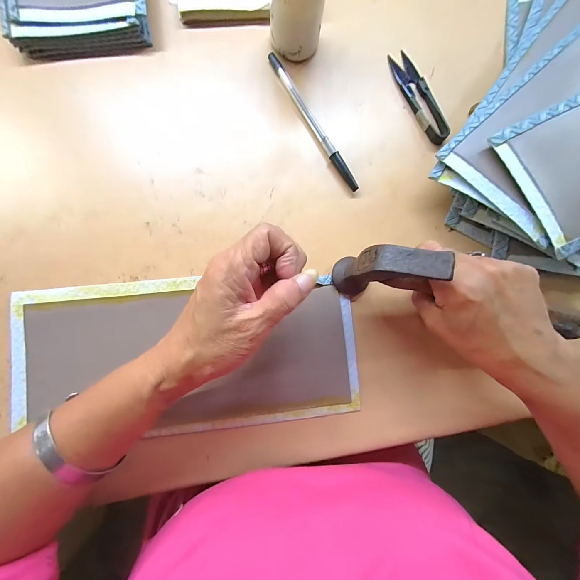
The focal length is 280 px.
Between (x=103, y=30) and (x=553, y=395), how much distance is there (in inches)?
17.46

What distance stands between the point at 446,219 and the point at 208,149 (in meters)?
0.228

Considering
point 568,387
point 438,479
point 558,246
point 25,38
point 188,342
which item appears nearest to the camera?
point 188,342

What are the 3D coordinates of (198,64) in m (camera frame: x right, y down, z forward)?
(-0.086, -0.212, 0.267)

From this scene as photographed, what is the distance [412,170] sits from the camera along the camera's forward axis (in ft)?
0.866

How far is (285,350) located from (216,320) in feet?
0.343

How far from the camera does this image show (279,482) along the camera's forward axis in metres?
0.215

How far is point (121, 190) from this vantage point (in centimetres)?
25.1

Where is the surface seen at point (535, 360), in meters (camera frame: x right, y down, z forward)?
(0.158, 0.045, 0.183)

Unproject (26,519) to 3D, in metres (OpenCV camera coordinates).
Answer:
(-0.152, 0.132, 0.164)

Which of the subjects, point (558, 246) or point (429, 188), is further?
point (429, 188)

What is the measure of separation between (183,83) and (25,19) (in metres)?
0.131

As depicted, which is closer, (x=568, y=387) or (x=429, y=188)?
(x=568, y=387)

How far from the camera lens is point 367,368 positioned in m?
0.249

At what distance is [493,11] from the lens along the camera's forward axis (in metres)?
0.294

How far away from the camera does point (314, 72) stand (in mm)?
273

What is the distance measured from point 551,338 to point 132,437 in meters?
0.276

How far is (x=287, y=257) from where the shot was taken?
17.1 cm

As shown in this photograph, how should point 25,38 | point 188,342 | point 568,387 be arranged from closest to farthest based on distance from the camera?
point 188,342 < point 568,387 < point 25,38

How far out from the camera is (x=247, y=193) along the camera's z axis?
0.257 meters

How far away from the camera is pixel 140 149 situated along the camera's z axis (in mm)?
253

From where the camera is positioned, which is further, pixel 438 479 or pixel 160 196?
pixel 438 479
